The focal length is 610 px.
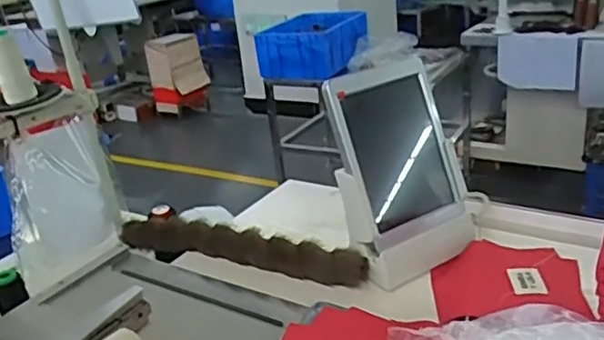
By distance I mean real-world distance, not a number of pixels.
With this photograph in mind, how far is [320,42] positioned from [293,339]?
5.911 feet

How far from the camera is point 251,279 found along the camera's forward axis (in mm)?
749

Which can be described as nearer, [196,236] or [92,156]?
[196,236]

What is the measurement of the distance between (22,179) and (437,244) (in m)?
0.61

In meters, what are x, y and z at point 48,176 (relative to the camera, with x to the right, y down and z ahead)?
(-0.385, 0.010, 0.929)

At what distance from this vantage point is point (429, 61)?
2.44 metres

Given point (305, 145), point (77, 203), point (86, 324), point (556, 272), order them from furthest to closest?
1. point (305, 145)
2. point (77, 203)
3. point (556, 272)
4. point (86, 324)

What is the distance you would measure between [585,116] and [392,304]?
7.397 feet

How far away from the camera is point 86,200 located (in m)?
0.97

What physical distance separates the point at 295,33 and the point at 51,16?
4.879 feet

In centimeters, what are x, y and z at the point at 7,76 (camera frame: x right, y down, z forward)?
(-42.3, -13.4, 87.9)

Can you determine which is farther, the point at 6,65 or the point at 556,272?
the point at 6,65

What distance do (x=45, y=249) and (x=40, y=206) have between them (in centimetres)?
6.8

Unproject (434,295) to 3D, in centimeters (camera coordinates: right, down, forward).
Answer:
(15.2, 14.5, 70.3)

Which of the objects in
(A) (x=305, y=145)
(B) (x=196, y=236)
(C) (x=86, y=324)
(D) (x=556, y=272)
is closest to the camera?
(C) (x=86, y=324)

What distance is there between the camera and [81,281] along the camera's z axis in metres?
0.78

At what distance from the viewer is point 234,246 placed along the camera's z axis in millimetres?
792

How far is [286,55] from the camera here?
238.3cm

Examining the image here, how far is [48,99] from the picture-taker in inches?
35.70

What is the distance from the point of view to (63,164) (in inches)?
37.11

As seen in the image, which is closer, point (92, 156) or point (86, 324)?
point (86, 324)

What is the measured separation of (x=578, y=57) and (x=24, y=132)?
2.19 m

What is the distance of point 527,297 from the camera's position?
2.192 feet
